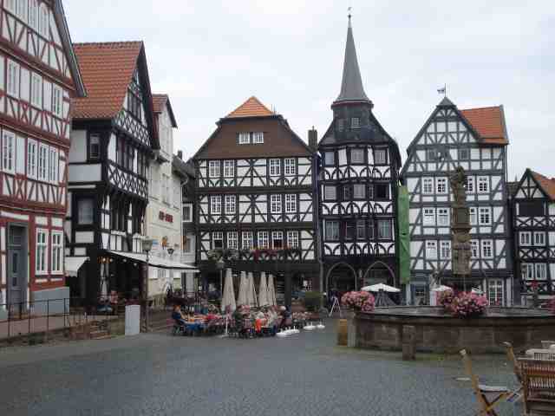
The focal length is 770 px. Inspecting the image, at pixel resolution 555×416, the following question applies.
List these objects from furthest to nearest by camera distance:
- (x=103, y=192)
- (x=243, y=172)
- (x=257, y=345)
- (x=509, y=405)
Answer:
(x=243, y=172) → (x=103, y=192) → (x=257, y=345) → (x=509, y=405)

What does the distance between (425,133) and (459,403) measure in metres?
43.8

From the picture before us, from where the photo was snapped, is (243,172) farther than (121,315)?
Yes

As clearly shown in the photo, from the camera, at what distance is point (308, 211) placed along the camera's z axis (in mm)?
51812

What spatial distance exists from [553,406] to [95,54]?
100 feet

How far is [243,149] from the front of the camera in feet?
174

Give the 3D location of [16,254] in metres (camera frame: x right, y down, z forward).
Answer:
(-8.62, 1.53, 25.38)

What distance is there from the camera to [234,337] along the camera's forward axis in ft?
86.9

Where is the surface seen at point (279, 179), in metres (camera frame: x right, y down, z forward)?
(0.15, -1.92, 52.34)

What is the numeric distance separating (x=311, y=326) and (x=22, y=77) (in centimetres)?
1523

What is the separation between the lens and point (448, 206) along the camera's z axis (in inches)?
2130

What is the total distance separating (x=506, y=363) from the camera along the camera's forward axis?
16.6 m

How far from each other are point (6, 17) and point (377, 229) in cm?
3322

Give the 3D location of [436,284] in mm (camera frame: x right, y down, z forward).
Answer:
(10522, 5075, 50906)

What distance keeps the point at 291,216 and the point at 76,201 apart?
21842mm

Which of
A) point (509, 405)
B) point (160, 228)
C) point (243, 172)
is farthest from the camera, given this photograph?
point (243, 172)

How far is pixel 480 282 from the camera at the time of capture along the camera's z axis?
52875mm

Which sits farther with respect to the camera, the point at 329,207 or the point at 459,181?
the point at 329,207

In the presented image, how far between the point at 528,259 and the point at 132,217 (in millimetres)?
31119

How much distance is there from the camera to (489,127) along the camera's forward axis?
54.3m

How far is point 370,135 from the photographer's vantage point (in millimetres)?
53938

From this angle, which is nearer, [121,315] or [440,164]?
[121,315]

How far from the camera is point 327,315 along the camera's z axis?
4453cm
